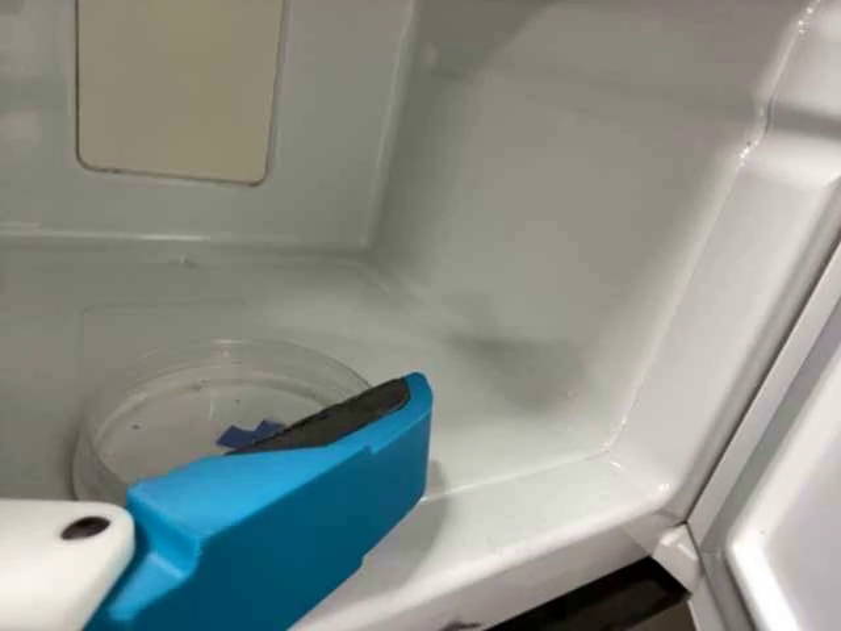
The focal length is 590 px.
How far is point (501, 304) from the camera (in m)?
0.308
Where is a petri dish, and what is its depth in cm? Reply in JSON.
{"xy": [159, 417], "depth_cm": 19.5}
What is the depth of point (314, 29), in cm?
33.1
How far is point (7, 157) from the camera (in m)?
0.291
